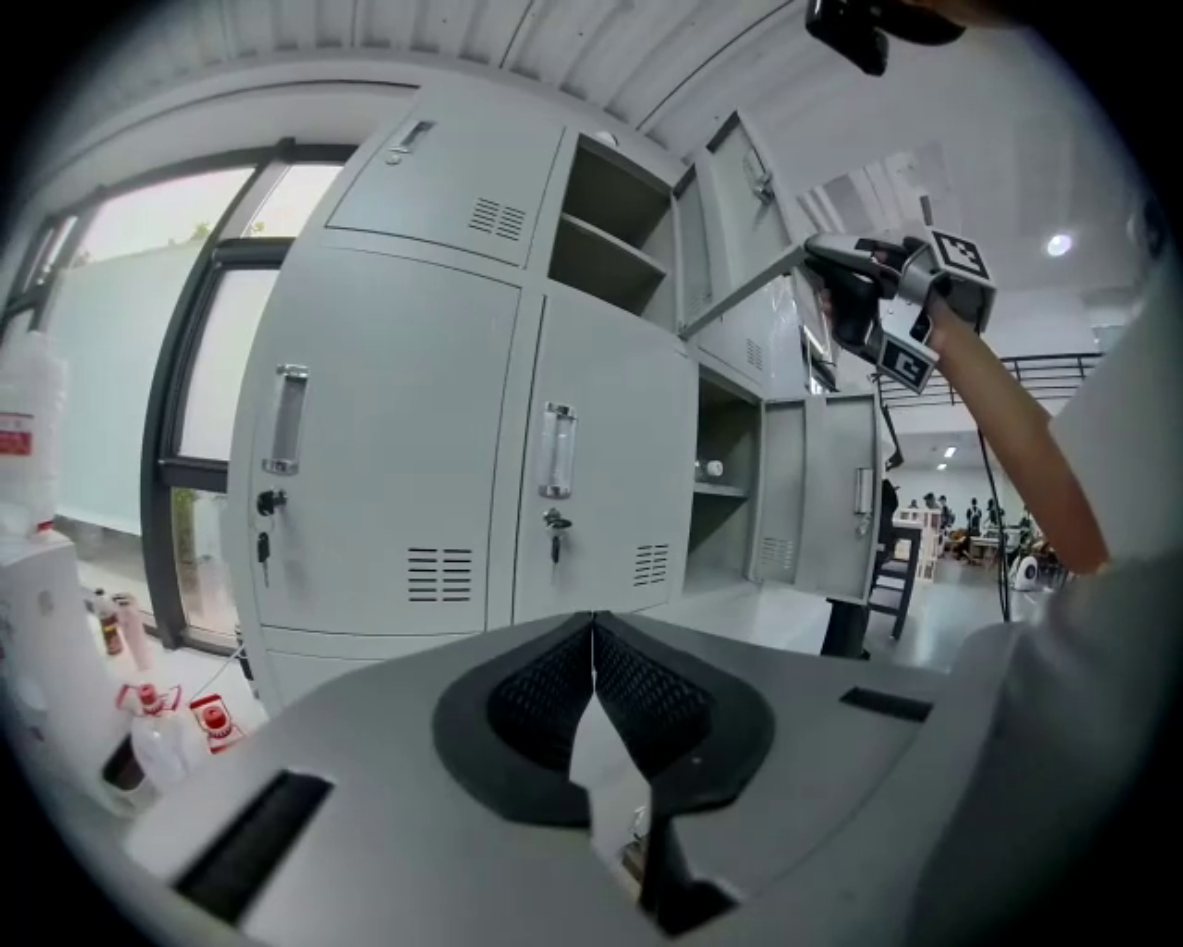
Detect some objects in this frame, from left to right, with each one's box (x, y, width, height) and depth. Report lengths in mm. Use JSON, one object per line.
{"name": "gray metal cabinet", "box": [238, 248, 281, 386], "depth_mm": 240}
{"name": "gray metal cabinet", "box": [514, 292, 183, 329], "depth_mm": 366}
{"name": "clear plastic bottle", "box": [695, 459, 28, 24], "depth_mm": 560}
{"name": "gray metal cabinet", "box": [756, 392, 126, 209], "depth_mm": 487}

